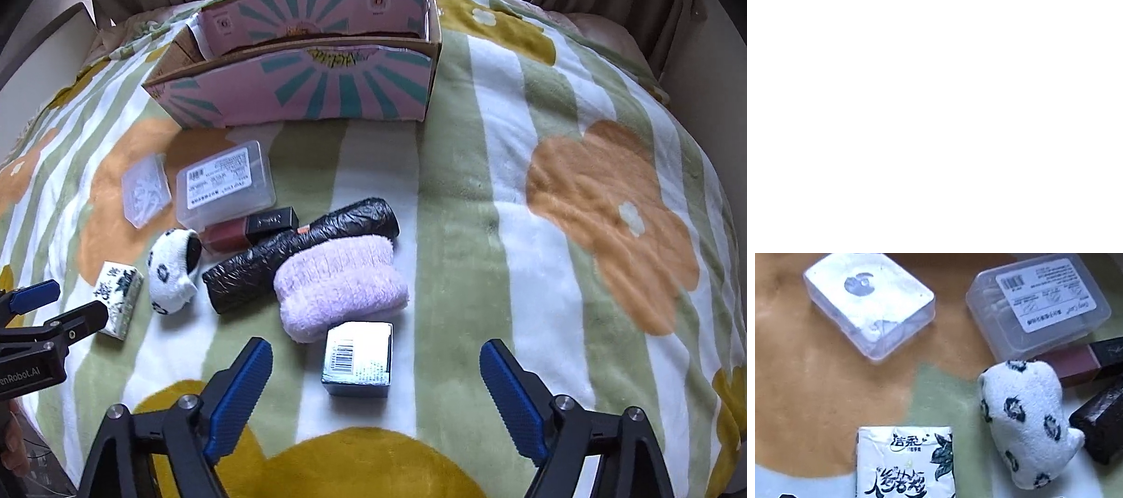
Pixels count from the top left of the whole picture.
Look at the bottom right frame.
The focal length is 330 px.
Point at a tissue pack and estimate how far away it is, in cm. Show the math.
Pixel: (906, 494)
Edges: (855, 492), (955, 492)
Size in the image = 955 - 855 = 100 px
Physical size ~ 4.5 cm
Depth = focal length * physical size / size in the image = 330 * 4.5 / 100 = 14.8 cm
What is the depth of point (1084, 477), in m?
0.174
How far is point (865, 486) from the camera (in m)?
0.144
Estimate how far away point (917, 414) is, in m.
0.184
